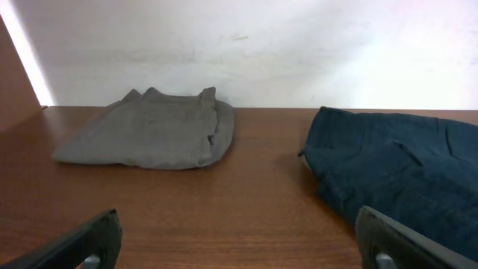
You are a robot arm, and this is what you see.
From the end effector fingertips to the cloth near (158,131) it is 0.41m.
